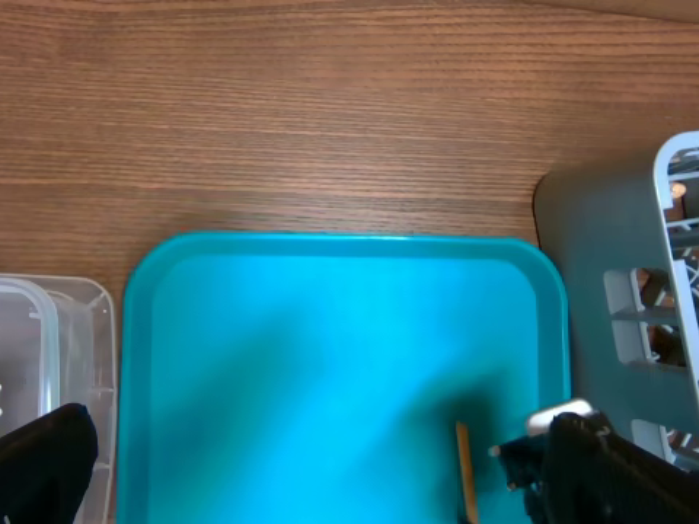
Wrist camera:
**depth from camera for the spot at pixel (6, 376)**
10.8 inches

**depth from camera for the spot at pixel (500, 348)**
13.7 inches

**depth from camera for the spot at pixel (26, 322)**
10.9 inches

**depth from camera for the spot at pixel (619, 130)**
15.3 inches

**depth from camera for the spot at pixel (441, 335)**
13.3 inches

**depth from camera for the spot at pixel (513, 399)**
13.6 inches

